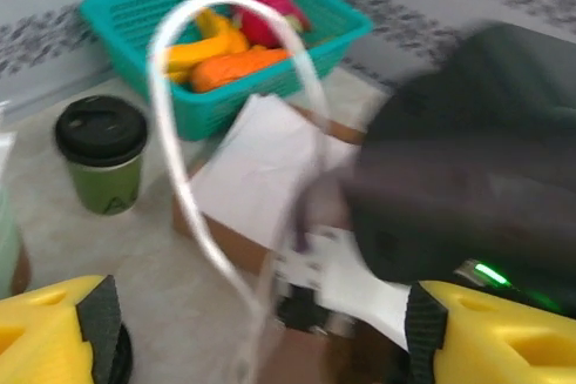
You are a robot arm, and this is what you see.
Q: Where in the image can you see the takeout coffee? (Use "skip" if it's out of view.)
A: (104, 155)
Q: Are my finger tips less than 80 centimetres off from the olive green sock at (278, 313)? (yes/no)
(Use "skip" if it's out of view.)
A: skip
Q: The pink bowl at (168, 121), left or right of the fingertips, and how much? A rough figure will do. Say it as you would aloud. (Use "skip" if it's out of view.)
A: skip
